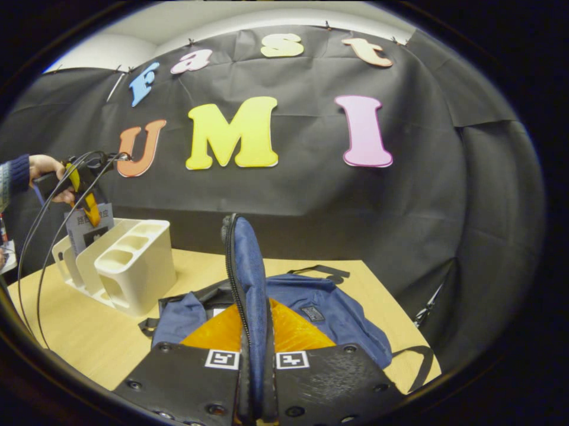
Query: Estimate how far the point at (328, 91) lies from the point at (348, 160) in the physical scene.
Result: 31.3 centimeters.
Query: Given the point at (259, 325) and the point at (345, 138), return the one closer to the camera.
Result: The point at (259, 325).
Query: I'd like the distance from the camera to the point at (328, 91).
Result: 56.7 centimeters.
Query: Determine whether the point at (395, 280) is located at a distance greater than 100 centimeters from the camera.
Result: No.
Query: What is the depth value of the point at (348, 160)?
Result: 58.4 centimeters.
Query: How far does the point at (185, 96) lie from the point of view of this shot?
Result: 60.3 centimeters.
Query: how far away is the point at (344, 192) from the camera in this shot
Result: 61.3 centimeters.
